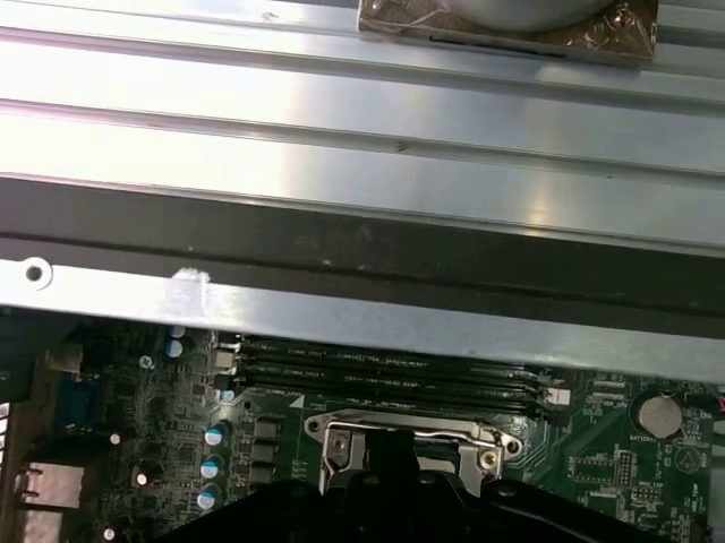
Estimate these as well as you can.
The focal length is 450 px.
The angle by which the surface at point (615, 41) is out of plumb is 88 degrees.
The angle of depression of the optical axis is 88 degrees.
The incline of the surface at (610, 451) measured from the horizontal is 1 degree.
